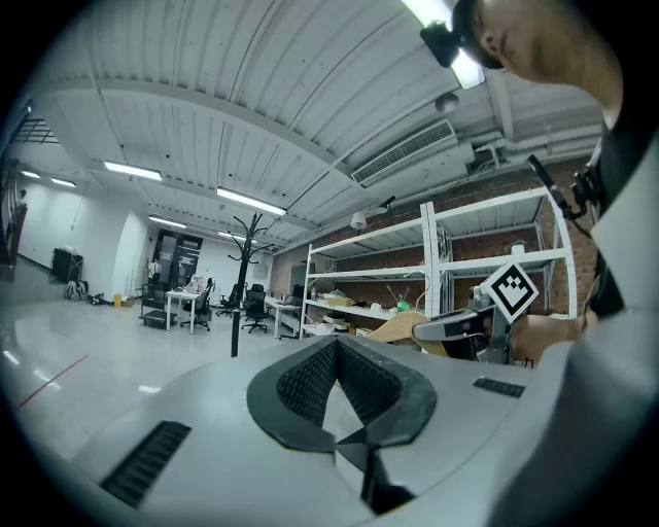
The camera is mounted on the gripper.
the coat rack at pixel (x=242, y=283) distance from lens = 1.05 m
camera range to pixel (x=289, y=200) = 2.93 m
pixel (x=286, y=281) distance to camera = 4.93 m
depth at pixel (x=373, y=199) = 2.62 m
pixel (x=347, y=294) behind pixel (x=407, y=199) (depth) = 0.73 m
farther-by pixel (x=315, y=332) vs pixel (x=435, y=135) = 1.09 m
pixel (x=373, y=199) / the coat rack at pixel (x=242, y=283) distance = 2.47 m
